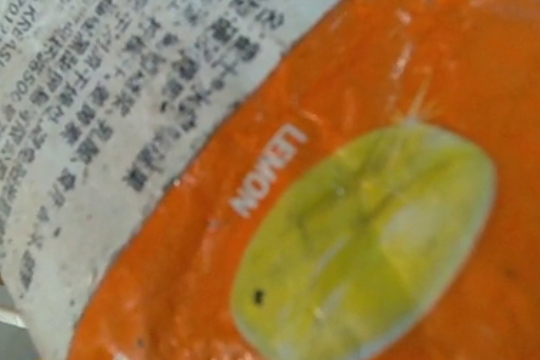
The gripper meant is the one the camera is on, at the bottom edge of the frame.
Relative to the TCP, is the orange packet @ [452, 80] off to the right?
Yep.
